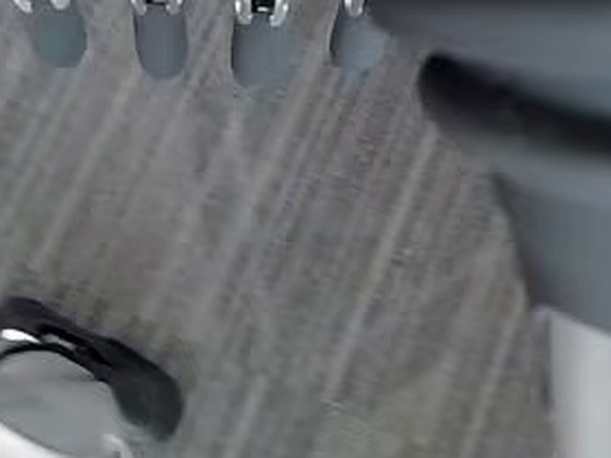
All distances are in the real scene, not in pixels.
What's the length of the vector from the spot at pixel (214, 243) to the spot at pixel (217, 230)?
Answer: 0.012 meters.
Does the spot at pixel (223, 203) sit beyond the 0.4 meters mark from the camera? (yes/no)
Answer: Yes.
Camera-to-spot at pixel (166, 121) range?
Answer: 0.617 meters.
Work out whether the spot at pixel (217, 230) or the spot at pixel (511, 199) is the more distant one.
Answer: The spot at pixel (217, 230).
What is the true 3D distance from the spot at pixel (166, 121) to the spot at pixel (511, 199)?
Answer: 0.577 meters.
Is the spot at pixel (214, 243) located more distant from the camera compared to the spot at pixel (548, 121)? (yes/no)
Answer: Yes.
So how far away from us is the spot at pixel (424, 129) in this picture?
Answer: 0.703 meters.
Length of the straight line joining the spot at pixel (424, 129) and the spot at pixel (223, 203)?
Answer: 0.227 meters.
